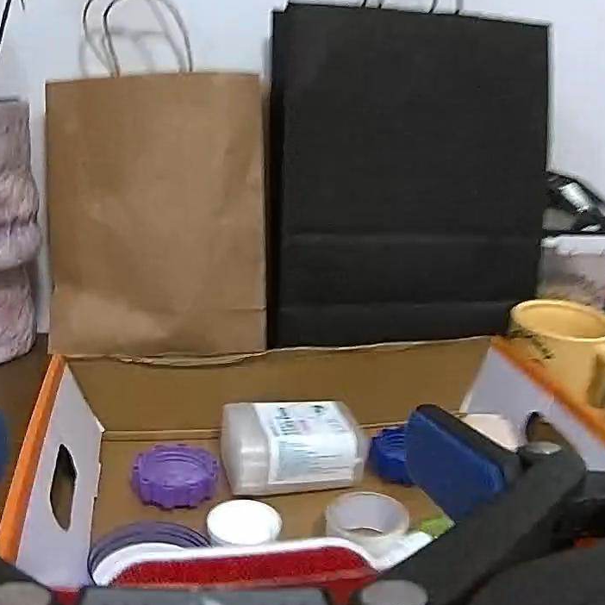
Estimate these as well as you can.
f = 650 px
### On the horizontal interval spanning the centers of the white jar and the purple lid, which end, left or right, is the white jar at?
right

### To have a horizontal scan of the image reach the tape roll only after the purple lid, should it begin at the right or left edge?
left

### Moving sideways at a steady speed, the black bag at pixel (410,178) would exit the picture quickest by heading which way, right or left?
right

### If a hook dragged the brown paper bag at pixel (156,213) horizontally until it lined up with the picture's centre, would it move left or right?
right

